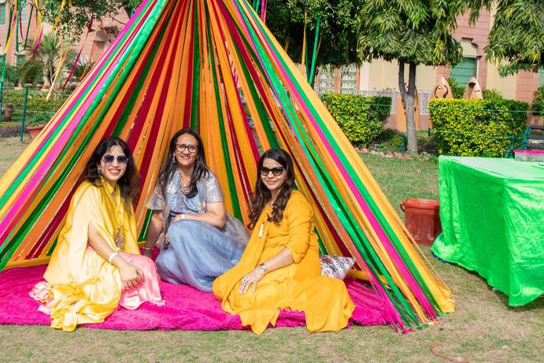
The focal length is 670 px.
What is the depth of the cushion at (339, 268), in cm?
434.8
